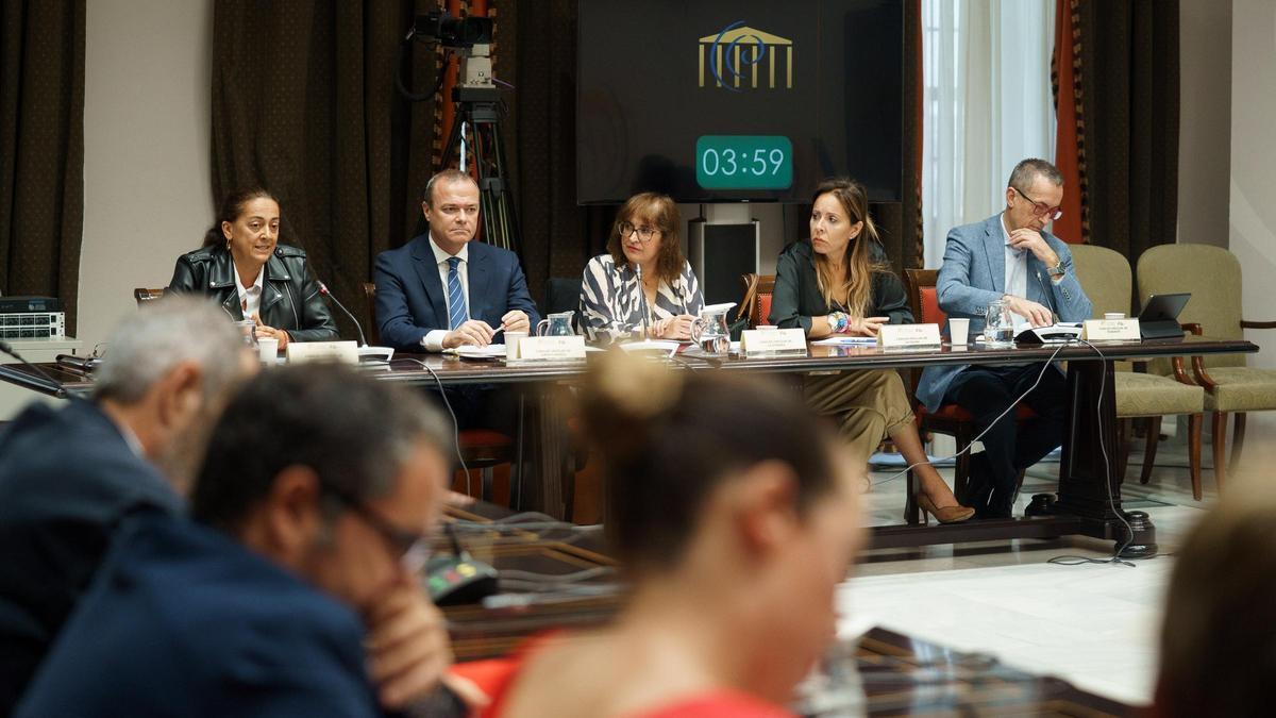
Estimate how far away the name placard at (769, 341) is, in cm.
832.7
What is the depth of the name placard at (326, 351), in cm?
742.3
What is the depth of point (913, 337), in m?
8.615
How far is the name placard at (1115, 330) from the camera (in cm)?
880.2
